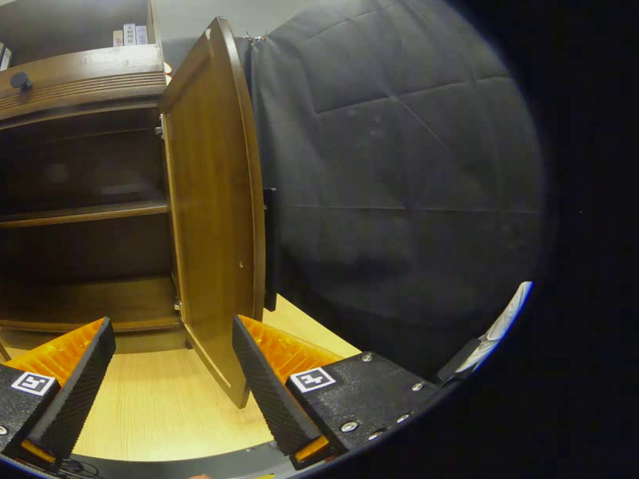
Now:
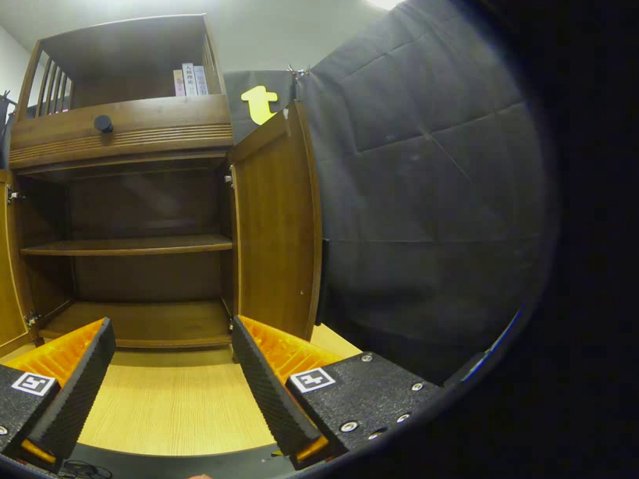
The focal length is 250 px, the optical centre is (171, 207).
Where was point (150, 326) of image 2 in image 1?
[91, 306]
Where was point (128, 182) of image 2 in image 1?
[62, 149]
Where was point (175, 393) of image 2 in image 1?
[120, 383]
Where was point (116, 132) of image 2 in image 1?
[36, 88]
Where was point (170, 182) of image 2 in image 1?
[107, 146]
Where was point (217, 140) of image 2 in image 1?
[146, 88]
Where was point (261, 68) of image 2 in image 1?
hidden
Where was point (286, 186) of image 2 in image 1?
[213, 119]
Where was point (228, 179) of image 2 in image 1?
[158, 130]
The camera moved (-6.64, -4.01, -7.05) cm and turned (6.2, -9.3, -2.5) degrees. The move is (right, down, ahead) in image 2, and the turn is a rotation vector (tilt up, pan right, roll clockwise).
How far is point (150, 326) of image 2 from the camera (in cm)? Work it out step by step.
Same point in image 1: (91, 306)
Lens distortion: too large to triangulate
Estimated depth ≈ 63.7 cm
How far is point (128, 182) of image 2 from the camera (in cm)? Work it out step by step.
Same point in image 1: (62, 149)
Lens distortion: too large to triangulate
Estimated depth ≈ 88.0 cm
